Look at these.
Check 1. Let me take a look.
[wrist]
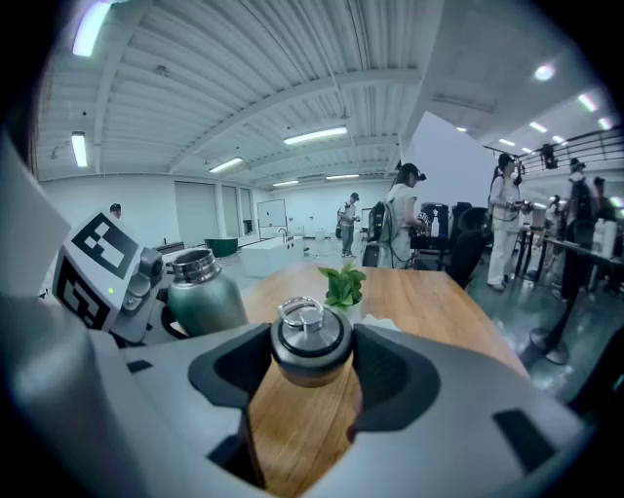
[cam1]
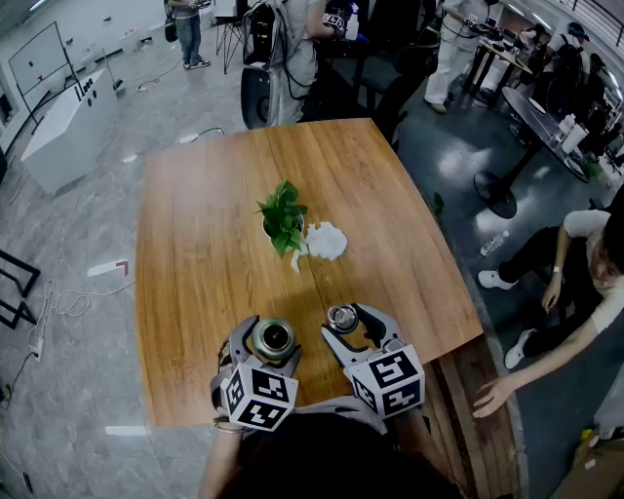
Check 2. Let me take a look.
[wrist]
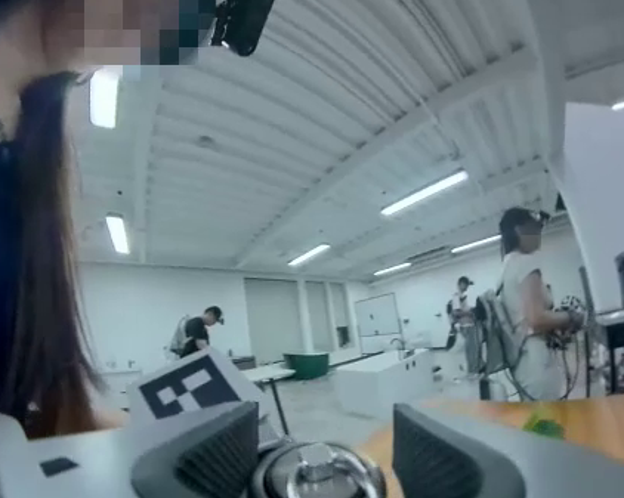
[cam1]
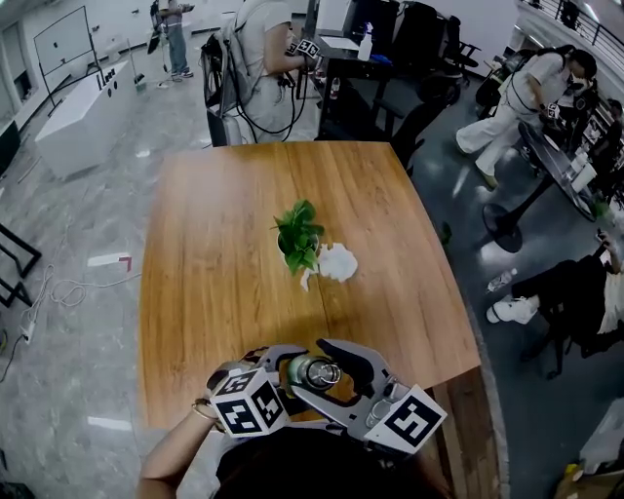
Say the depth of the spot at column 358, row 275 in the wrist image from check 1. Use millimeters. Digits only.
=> 378
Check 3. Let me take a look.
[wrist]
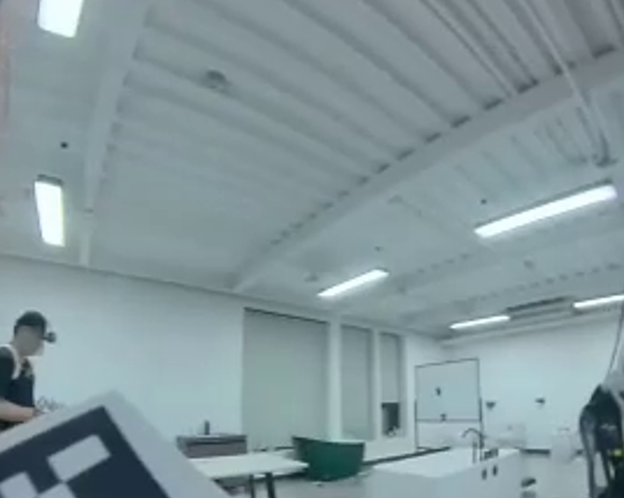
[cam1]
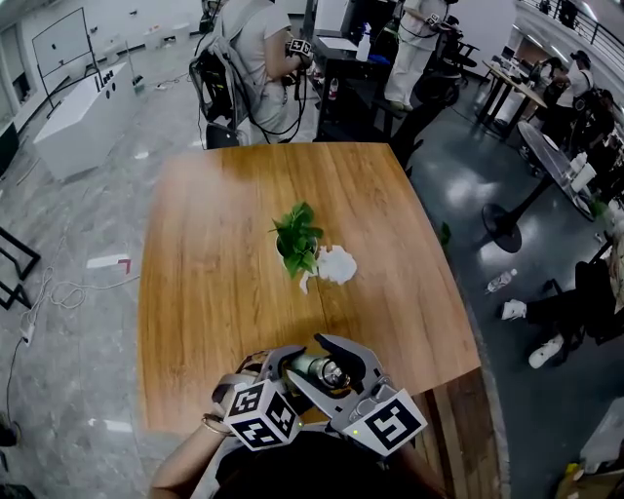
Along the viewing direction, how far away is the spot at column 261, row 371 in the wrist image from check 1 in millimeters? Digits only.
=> 81
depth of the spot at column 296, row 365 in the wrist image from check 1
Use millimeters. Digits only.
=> 78
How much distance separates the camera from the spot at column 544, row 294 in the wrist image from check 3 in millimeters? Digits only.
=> 4228
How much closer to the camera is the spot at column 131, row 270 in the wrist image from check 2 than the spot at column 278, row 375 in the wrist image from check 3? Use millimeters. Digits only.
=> 1144
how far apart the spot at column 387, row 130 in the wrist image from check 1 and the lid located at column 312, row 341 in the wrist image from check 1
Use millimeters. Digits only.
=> 3755
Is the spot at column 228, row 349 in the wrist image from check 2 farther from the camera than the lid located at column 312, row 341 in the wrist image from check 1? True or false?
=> true
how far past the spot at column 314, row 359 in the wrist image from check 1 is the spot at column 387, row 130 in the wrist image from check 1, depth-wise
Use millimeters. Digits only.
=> 2277
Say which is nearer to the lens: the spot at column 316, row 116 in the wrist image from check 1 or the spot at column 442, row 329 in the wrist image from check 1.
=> spot at column 442, row 329 in the wrist image from check 1
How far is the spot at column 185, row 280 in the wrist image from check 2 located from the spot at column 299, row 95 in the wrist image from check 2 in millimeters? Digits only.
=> 3848
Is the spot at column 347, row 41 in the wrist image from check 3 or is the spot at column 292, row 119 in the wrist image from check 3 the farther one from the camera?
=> spot at column 292, row 119 in the wrist image from check 3
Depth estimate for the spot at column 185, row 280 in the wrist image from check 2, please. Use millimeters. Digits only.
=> 4056
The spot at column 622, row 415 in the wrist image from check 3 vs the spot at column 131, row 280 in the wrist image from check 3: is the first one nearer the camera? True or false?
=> true
